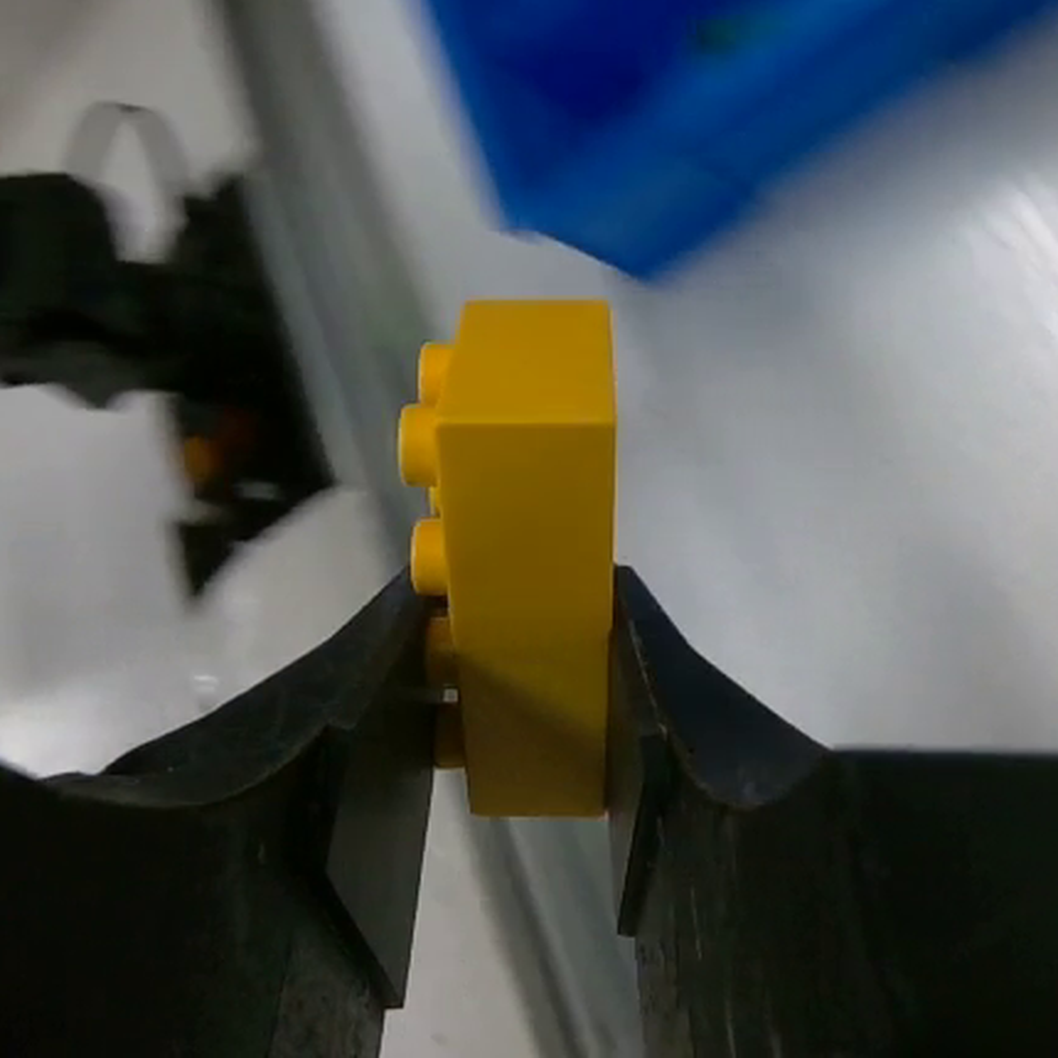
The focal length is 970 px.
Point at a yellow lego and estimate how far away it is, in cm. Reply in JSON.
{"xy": [508, 431], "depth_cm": 10.0}
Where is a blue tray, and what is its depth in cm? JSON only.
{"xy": [655, 38], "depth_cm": 36.8}
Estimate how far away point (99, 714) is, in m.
0.562
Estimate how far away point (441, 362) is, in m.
0.116
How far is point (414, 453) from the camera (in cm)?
10.6
